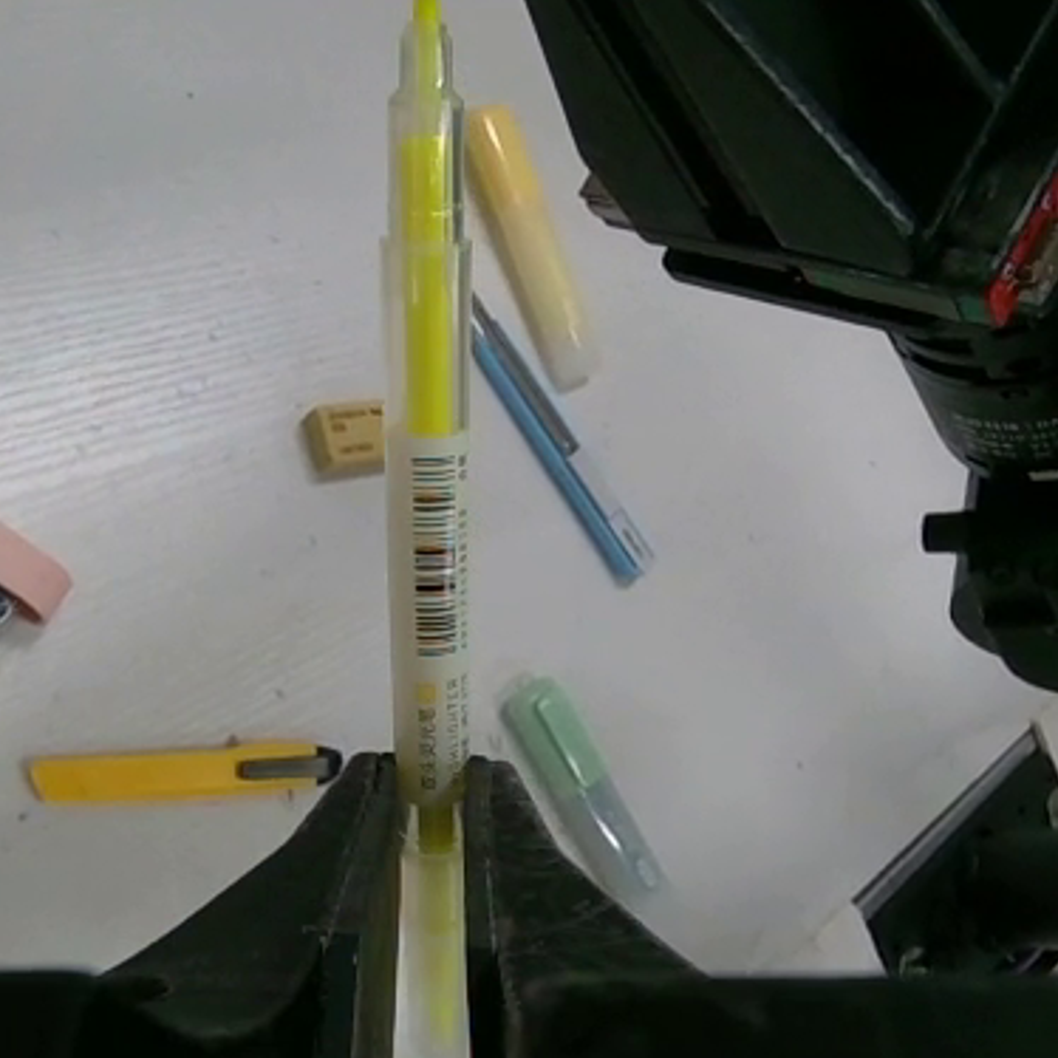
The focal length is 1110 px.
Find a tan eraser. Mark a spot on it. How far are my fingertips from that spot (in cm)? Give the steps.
Where the fingertips would meet: at (440, 779), depth ≈ 14.9 cm
Tan eraser: at (346, 437), depth ≈ 40.4 cm
Ahead = object depth − fingertip depth = 40.4 − 14.9 = 25.5 cm
Right of the fingertips ≈ -4.4 cm
Down from the fingertips ≈ -9.7 cm
Straight-line distance = √(ahead² + right² + down²) = √(25.5² + (-4.4)² + (-9.7)²) = 27.6 cm
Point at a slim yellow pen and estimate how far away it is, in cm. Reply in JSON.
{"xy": [428, 247], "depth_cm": 11.8}
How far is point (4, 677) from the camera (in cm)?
33.5
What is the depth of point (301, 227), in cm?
41.8
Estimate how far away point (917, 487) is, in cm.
62.8
